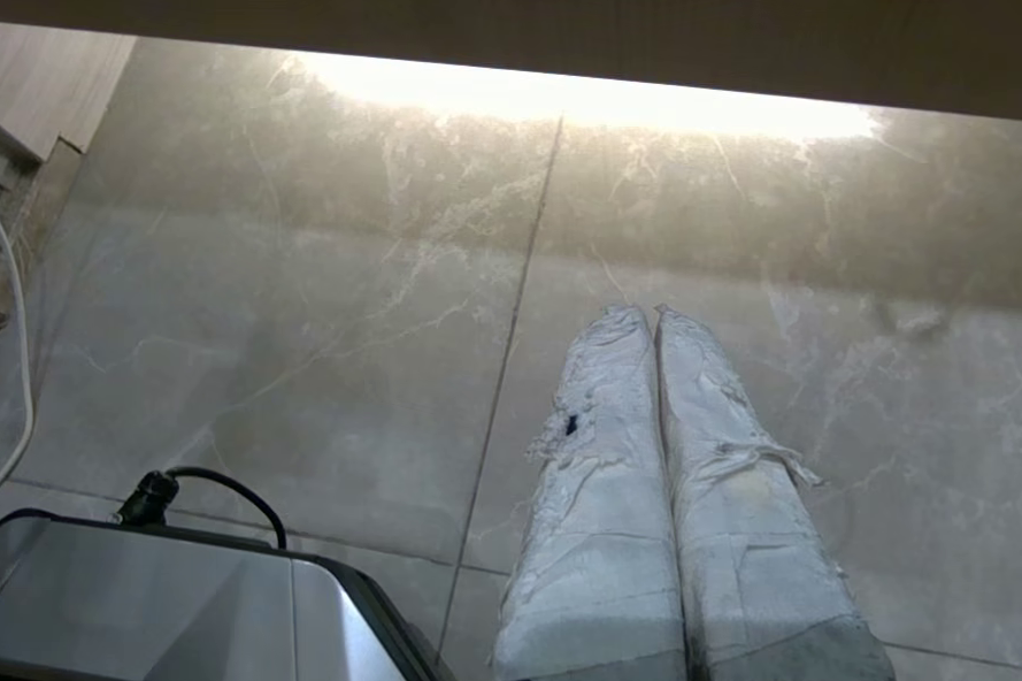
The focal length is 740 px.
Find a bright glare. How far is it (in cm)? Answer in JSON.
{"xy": [509, 94], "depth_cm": 86.8}
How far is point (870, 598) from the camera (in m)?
0.663
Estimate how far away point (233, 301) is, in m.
0.803
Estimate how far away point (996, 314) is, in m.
0.741
